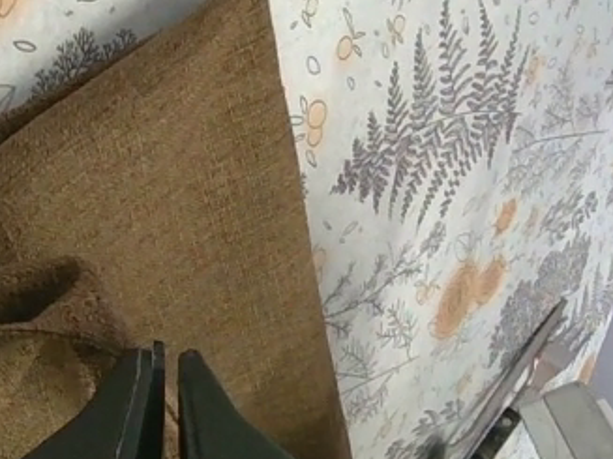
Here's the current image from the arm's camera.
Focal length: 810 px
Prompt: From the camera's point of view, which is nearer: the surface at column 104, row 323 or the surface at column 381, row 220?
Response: the surface at column 104, row 323

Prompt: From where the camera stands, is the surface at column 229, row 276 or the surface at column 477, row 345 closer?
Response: the surface at column 229, row 276

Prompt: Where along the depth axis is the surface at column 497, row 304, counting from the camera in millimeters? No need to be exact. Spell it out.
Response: four hundred ninety-eight millimetres

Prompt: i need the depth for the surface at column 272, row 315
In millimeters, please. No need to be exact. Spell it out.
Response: two hundred sixty-three millimetres

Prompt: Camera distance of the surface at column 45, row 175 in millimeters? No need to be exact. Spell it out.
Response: one hundred seventy-five millimetres

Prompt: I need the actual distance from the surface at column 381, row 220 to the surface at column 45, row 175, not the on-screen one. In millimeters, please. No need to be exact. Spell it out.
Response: one hundred ninety millimetres

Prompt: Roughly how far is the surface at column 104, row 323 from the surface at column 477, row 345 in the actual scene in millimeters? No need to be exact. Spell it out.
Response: three hundred sixty-four millimetres

